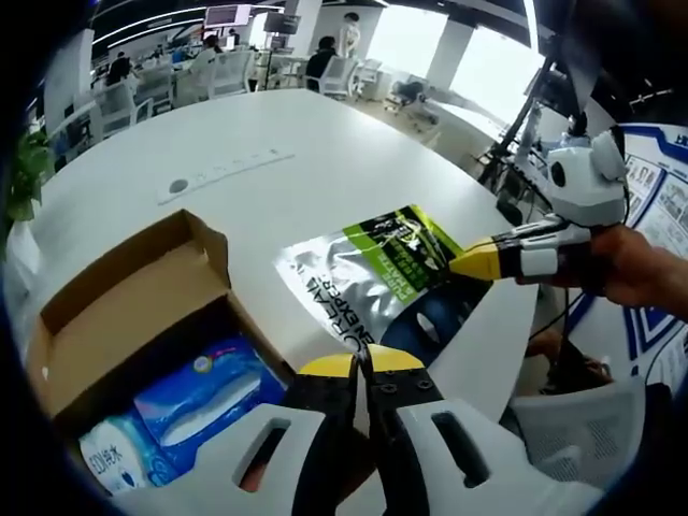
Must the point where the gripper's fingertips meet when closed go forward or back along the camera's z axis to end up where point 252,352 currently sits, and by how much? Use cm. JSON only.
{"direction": "forward", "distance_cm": 2.1}

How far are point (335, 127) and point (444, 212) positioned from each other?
39.4cm

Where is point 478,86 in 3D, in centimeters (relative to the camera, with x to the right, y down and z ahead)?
(243.8, -318.3, 309.6)

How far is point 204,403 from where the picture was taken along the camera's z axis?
10.6 centimetres

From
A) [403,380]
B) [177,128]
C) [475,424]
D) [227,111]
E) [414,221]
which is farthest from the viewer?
[227,111]

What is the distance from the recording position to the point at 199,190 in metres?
0.307

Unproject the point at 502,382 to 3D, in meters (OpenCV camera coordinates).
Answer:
(0.202, 0.180, 0.222)

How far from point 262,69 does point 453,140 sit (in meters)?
3.352

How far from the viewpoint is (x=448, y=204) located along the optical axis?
45.7cm

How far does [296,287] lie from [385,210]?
276 millimetres

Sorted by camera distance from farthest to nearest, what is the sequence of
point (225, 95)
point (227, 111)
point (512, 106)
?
1. point (512, 106)
2. point (225, 95)
3. point (227, 111)

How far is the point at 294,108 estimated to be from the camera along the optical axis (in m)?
0.647

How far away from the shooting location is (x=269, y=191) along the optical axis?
34.3cm

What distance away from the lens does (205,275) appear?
0.159 metres

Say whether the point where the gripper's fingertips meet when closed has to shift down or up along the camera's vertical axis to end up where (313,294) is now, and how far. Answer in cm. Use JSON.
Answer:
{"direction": "up", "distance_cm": 2.3}

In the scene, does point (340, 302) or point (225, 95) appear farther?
point (225, 95)

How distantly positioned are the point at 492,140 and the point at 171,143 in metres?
2.116

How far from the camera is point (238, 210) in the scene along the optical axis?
0.993 ft

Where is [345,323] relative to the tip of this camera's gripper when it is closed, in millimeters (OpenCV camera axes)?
(-2, -6, 8)

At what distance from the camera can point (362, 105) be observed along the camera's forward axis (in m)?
3.534

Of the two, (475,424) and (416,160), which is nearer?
(475,424)

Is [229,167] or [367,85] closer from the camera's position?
[229,167]

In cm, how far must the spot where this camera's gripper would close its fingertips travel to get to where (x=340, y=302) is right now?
2.3

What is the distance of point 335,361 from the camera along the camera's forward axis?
0.308 ft

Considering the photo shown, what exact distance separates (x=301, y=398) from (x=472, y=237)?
16.90 inches

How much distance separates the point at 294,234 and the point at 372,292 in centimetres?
18.4

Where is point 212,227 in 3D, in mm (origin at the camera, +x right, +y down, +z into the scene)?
(-196, -31, 271)
